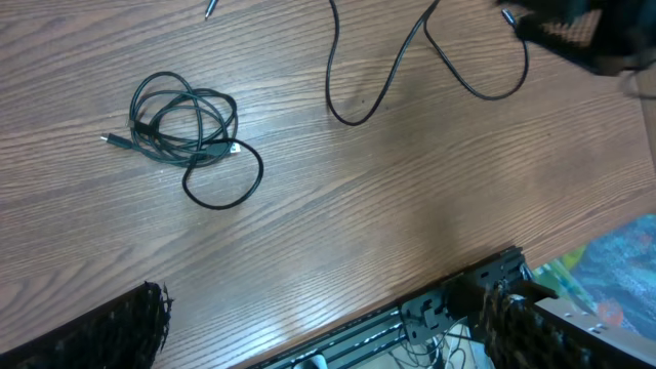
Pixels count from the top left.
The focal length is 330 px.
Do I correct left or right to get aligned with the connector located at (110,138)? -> Left
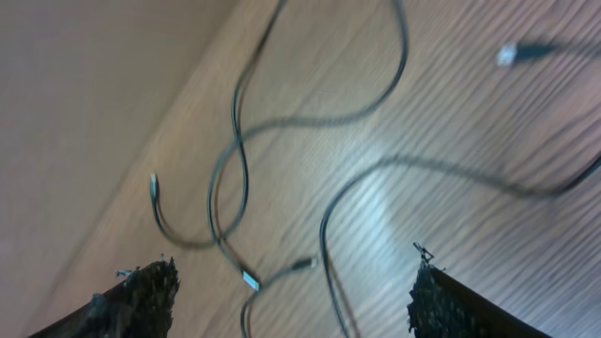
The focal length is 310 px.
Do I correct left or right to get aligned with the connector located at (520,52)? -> Right
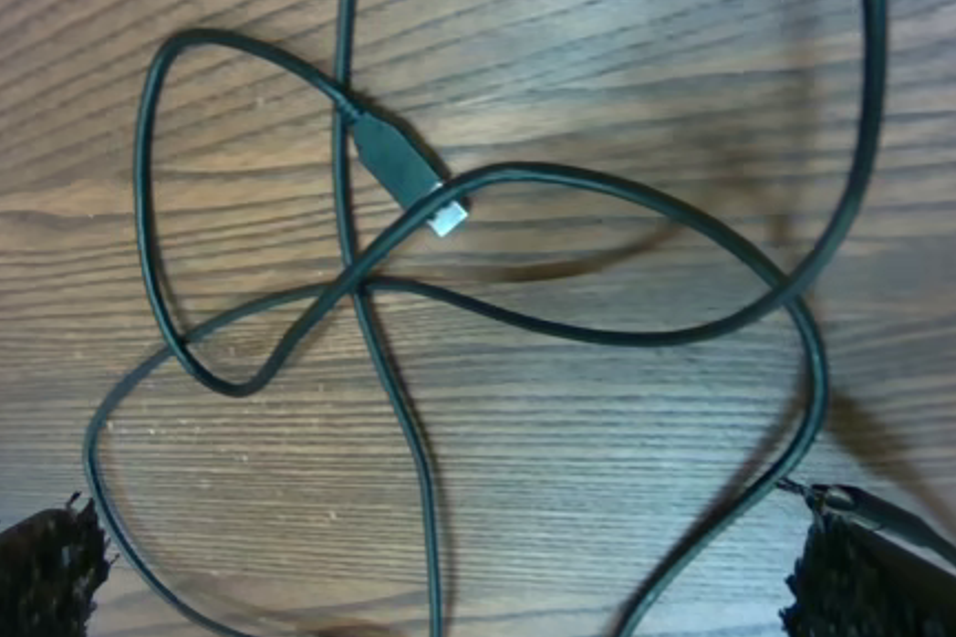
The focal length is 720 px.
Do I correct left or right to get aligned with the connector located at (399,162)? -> Left
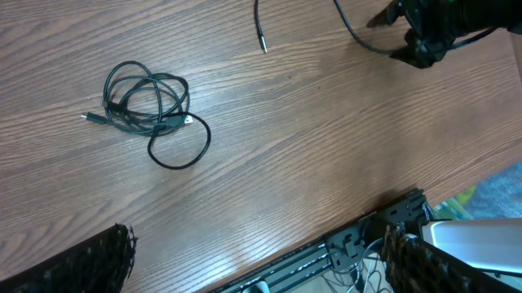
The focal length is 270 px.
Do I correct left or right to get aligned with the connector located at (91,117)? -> Left
